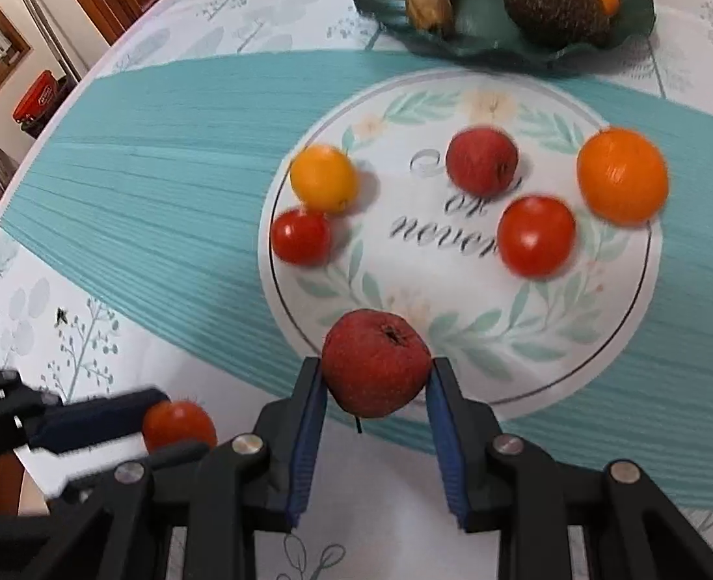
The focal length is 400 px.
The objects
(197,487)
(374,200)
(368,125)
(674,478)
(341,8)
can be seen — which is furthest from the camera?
(341,8)

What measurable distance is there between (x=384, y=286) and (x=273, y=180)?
9.5cm

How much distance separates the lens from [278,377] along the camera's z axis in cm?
17.3

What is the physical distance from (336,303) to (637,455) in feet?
0.486

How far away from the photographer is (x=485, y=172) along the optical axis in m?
0.158

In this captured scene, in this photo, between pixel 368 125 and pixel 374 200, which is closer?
pixel 374 200

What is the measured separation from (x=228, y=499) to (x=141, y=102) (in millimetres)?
373

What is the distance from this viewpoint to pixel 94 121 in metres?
0.331

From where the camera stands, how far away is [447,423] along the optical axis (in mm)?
93

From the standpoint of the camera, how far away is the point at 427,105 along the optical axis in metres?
0.212

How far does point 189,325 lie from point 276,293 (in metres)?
0.053

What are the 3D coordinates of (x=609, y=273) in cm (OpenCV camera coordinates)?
(11.2, -0.6, 15.0)

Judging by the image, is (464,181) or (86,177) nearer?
(464,181)

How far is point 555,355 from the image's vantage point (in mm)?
145

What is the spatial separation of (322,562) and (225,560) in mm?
109

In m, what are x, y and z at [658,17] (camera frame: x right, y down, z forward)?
(0.254, -0.226, 0.202)

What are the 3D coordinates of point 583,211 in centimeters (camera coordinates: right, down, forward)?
(10.7, -3.6, 16.4)

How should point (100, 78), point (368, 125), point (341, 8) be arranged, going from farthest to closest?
point (100, 78)
point (341, 8)
point (368, 125)

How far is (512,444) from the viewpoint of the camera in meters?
0.079

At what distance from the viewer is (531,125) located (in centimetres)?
18.9

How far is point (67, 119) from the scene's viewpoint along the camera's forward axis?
36.6 cm

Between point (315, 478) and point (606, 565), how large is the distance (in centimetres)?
12.2

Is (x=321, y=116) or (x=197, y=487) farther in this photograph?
(x=321, y=116)
